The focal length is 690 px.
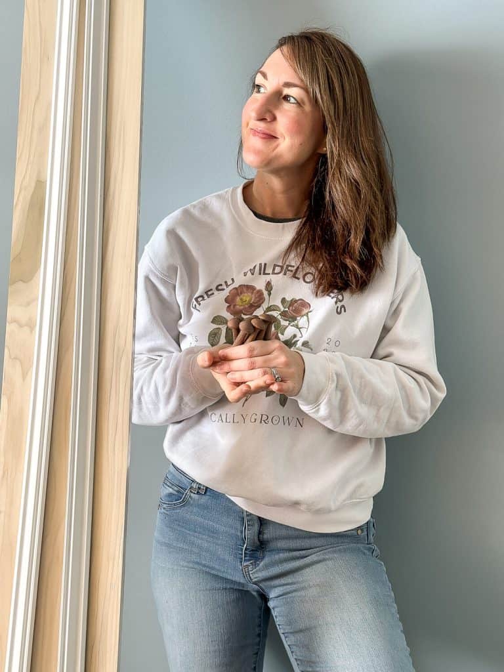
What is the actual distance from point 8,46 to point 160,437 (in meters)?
0.69

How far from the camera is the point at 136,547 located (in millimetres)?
1229

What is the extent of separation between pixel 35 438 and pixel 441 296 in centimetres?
72

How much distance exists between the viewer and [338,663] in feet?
2.98

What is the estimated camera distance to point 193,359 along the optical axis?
102 centimetres

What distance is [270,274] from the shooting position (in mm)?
1065

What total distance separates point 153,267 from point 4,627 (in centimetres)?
56

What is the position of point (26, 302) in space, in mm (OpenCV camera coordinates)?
(-244, -37, 749)

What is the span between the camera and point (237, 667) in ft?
3.22

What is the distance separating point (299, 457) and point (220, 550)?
0.18m

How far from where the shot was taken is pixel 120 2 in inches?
35.4

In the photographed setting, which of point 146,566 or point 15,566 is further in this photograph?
point 146,566

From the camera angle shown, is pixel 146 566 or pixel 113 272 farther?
pixel 146 566

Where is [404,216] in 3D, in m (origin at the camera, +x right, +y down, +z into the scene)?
(0.26, -0.21, 1.20)

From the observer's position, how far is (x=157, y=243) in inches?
43.1

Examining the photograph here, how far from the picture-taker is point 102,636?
77 centimetres

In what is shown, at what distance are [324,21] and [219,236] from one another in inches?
17.3

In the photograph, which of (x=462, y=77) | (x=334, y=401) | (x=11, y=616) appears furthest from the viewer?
(x=462, y=77)

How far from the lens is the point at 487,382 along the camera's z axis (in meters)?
1.14

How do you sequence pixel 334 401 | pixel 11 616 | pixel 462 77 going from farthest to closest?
pixel 462 77, pixel 334 401, pixel 11 616

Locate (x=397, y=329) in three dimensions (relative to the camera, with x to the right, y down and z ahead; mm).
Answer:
(220, -10, 1048)

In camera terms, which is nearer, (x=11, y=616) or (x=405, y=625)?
(x=11, y=616)

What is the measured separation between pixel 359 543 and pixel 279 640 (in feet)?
0.97
